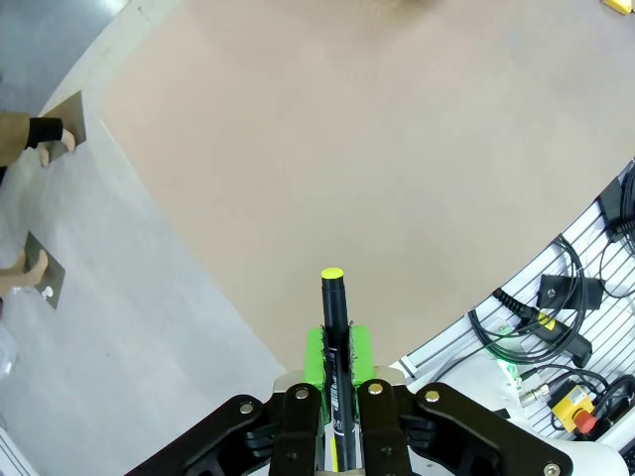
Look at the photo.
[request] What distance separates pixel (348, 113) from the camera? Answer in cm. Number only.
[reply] 42.4
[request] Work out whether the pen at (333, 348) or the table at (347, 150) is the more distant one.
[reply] table
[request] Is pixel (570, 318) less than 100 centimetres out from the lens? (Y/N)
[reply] Y.
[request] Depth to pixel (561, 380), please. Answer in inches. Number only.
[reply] 20.1
